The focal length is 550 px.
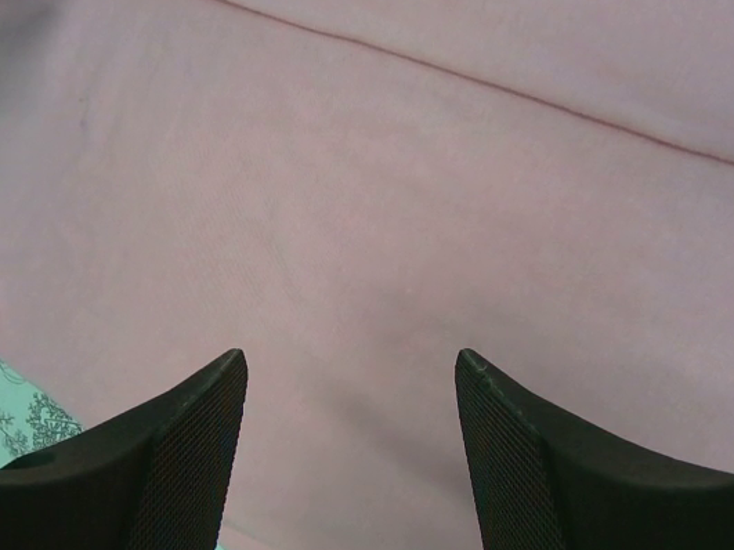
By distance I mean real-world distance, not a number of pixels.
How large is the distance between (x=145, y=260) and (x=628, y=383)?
0.218 metres

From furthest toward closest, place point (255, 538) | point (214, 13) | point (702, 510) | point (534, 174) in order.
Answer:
point (214, 13)
point (255, 538)
point (534, 174)
point (702, 510)

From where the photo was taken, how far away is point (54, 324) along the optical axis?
0.286 metres

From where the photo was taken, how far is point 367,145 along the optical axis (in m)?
0.226

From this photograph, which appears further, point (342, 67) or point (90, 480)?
point (342, 67)

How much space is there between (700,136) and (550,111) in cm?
4.8

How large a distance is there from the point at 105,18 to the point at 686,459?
1.121 ft

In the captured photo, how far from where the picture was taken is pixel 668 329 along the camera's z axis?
175mm

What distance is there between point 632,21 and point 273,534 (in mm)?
237

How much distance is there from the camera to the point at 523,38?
205mm

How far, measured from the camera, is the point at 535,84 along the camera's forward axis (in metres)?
0.201

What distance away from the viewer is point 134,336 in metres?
0.262

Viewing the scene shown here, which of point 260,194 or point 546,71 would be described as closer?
point 546,71

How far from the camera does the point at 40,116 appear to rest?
0.311 metres

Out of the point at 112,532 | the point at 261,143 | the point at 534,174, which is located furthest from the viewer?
the point at 261,143

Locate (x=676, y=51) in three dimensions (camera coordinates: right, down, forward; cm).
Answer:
(10.3, -7.4, 18.4)

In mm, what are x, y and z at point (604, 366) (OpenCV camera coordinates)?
(79, 31, 180)

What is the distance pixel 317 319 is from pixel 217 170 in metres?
0.089

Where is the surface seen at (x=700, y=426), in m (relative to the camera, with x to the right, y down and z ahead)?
(0.103, 0.047, 0.168)

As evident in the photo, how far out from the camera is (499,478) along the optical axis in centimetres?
10.3

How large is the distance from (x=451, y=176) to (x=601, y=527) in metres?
0.163

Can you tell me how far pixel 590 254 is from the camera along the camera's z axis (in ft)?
0.612

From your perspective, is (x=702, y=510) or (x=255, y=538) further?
(x=255, y=538)
